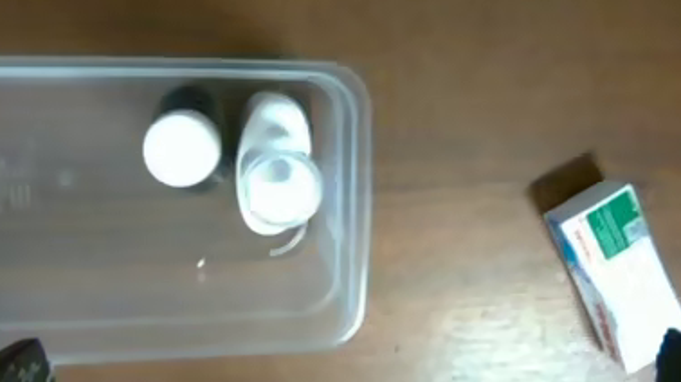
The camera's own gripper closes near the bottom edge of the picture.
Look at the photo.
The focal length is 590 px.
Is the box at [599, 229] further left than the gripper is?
no
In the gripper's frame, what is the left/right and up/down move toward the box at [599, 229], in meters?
right 0.165 m and down 0.120 m
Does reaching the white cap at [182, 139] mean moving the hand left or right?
left
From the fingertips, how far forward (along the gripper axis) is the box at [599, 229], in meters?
0.242 m
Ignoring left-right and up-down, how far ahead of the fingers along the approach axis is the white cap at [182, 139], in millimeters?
144 mm
